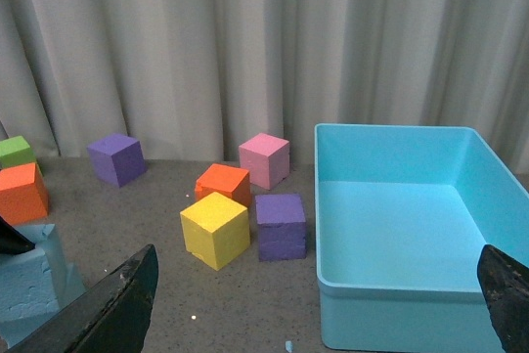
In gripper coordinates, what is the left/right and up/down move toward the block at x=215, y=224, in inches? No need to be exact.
3 in to the left and 8 in down

